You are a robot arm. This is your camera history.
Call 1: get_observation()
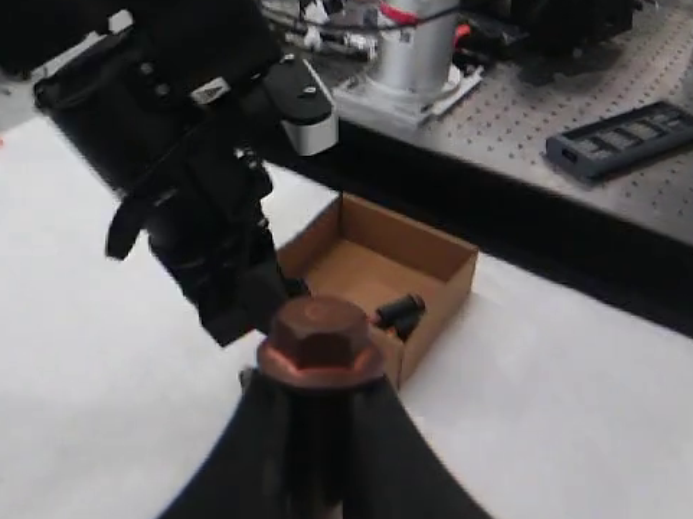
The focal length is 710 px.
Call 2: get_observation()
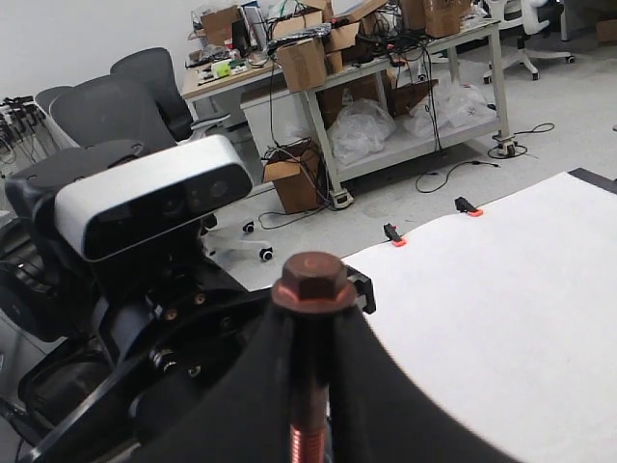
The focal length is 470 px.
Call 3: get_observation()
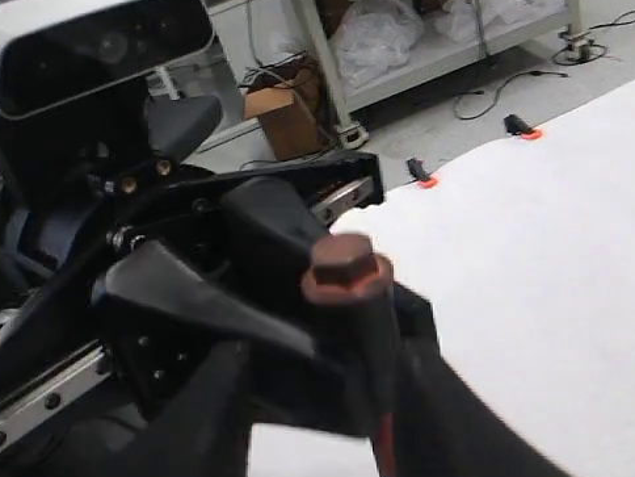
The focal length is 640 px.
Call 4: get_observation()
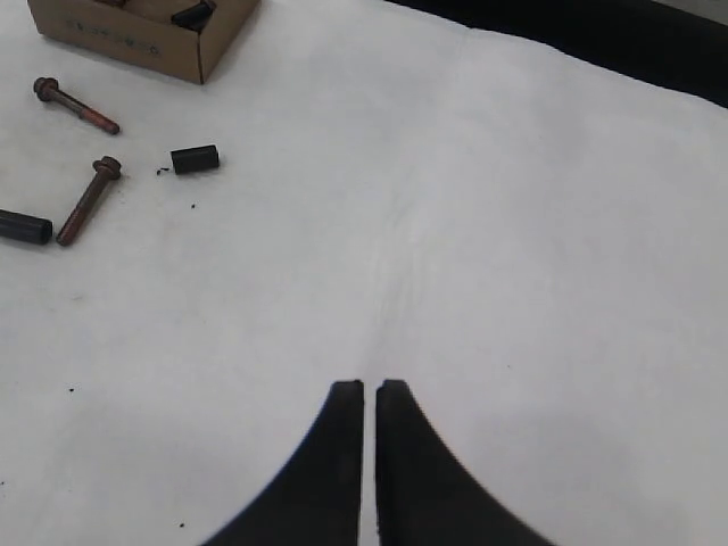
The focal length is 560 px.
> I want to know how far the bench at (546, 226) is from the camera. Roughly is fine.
Its depth is about 48 cm.
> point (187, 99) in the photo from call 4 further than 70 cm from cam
no
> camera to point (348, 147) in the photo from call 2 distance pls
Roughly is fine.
I'd estimate 285 cm.
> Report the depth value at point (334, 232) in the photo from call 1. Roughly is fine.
Around 73 cm.
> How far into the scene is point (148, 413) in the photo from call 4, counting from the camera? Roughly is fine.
The camera is 34 cm from point (148, 413) in the photo from call 4.
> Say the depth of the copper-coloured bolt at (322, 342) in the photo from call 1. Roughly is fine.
Maybe 10 cm.
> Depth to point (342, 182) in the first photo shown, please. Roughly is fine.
Somewhere near 84 cm.
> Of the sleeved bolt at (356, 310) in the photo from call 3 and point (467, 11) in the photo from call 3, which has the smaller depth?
The sleeved bolt at (356, 310) in the photo from call 3 is nearer.
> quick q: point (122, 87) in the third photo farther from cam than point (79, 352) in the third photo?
yes
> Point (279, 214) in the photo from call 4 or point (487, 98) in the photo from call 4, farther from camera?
My answer is point (487, 98) in the photo from call 4.
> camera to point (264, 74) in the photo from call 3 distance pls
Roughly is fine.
286 cm from the camera.
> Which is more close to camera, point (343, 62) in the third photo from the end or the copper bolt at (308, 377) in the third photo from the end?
Going with the copper bolt at (308, 377) in the third photo from the end.
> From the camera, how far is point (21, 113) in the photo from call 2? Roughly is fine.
Approximately 436 cm.
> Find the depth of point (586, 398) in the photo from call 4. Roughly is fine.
Maybe 40 cm.
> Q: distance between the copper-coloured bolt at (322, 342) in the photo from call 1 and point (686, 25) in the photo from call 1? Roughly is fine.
Straight line: 109 cm.
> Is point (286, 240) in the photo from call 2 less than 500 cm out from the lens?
yes
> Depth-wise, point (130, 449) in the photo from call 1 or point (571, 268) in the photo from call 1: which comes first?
Closer: point (130, 449) in the photo from call 1
